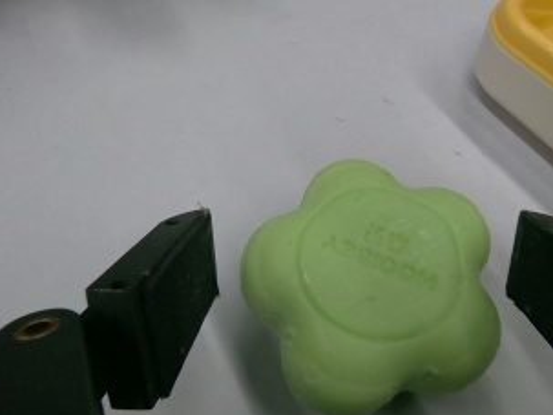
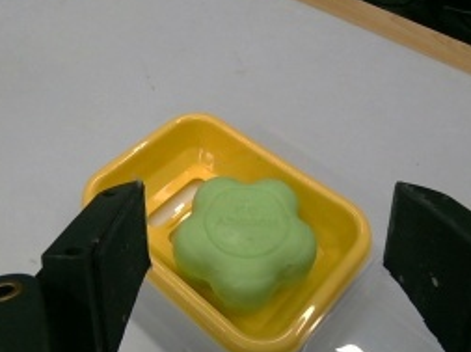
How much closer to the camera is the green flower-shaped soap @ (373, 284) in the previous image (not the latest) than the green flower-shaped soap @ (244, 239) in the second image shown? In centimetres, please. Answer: 8.7cm
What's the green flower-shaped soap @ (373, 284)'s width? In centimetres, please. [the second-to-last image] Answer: 5.9cm
